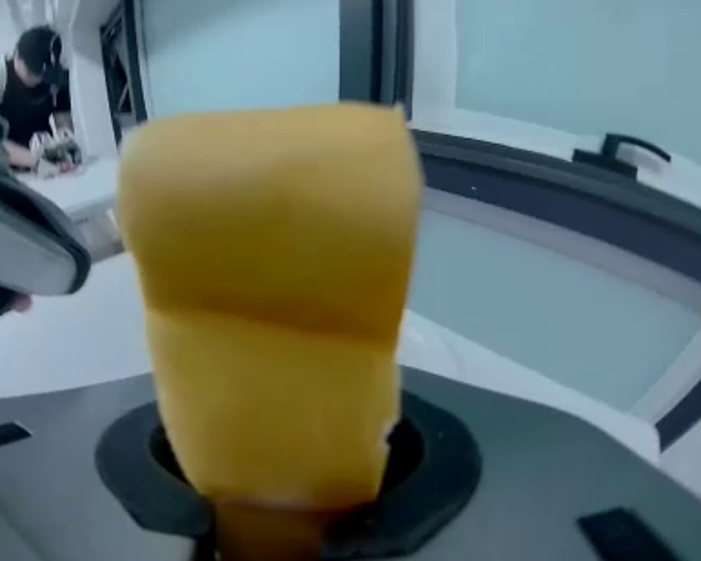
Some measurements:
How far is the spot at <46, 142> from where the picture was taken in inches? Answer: 27.8
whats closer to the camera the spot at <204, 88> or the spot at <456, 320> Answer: spot at <456, 320>
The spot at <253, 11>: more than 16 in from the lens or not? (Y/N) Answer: Y.
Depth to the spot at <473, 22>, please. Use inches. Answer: 14.4
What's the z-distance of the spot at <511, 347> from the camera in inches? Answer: 26.1
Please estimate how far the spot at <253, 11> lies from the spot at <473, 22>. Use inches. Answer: 25.4
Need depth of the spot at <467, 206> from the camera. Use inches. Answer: 22.2
